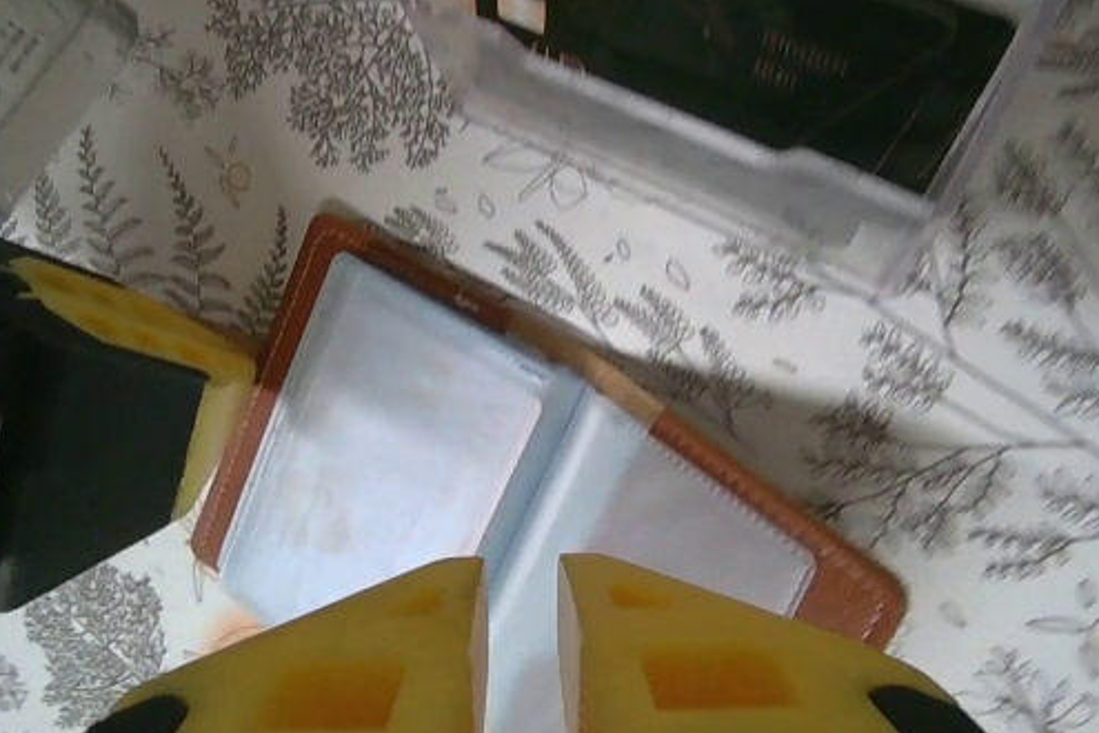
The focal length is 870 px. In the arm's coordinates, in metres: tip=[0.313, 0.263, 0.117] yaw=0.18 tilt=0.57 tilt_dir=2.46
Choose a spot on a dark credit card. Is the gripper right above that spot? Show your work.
Dark credit card: pixel (789, 47)
Spot straight below the gripper: (688, 432)
Offset right in the picture ~ 0.023 m
Offset up in the picture ~ 0.070 m
Picture right, in the arm's axes = (cos(yaw), sin(yaw)) = (cos(0.18), sin(0.18)) = (0.984, 0.179)
Picture up, in the arm's axes = (-sin(yaw), cos(yaw)) = (-0.179, 0.984)
Move = offset right * picture right + offset up * picture up = 0.023 * (0.984, 0.179) + 0.070 * (-0.179, 0.984) = (0.010, 0.073) m
New position = tip + move = (0.313, 0.263) + (0.010, 0.073) = (0.323, 0.336) m
Distance to move = sqrt(0.010**2 + 0.073**2) = 0.074 m
Lined up (within 0.02 m)? 0.074 >= 0.02, so no
